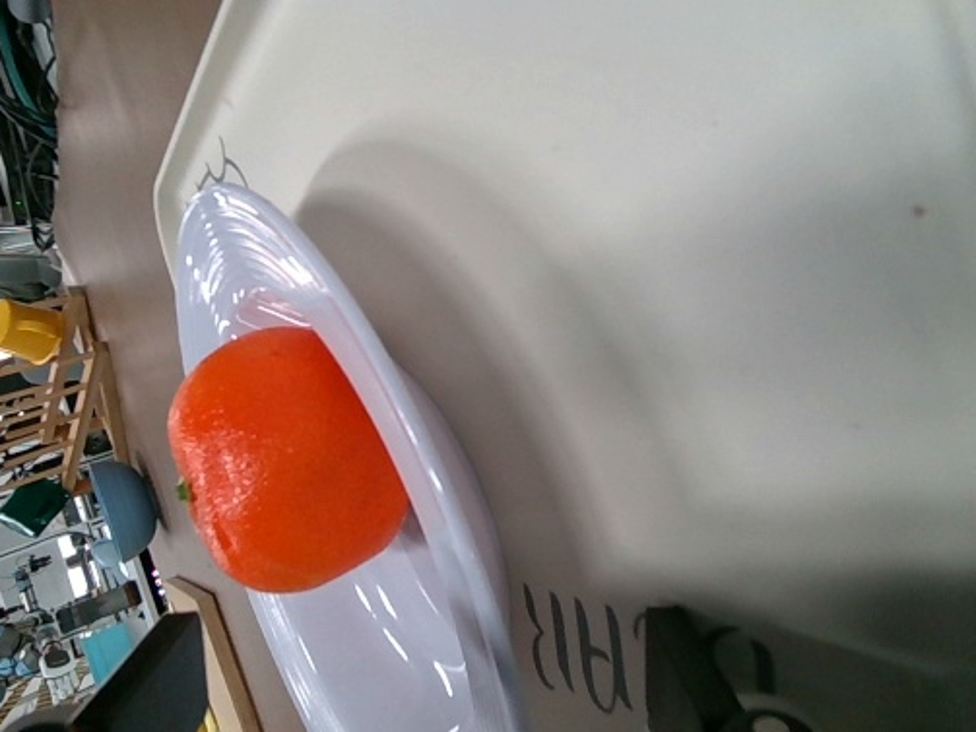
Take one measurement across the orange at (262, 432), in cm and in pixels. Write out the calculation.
Actual size ≈ 6.8 cm
Opposite edges: (218, 350), (339, 575)
Apparent size = √((339 - 218)² + (575 - 350)²) = 255 px
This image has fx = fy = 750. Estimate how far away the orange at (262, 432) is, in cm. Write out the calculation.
Distance = focal length · actual size / apparent size = 750 · 6.8 / 255 = 20.0 cm
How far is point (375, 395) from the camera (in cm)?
15.9
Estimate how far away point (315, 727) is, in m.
0.276
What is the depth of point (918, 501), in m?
0.095
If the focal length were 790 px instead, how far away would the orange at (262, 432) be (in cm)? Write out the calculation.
Distance = focal length · actual size / apparent size = 790 · 6.8 / 255 = 21.1 cm
